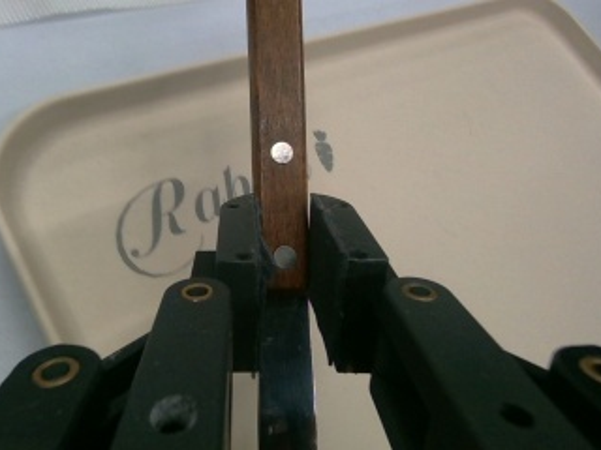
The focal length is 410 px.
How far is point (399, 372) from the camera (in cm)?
6.9
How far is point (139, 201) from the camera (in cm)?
14.0
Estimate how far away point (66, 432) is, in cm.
4.8
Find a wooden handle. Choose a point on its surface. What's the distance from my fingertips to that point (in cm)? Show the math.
Where the fingertips would meet: pixel (278, 232), depth ≈ 11.2 cm
Wooden handle: pixel (278, 83), depth ≈ 9.9 cm
Ahead = object depth - fingertip depth = 9.9 - 11.2 = -1.3 cm
Right of the fingertips ≈ -0.1 cm
Down from the fingertips ≈ -3.6 cm
Total distance = √(ahead² + right² + down²) = √((-1.3)² + (-0.1)² + (-3.6)²) = 3.8 cm
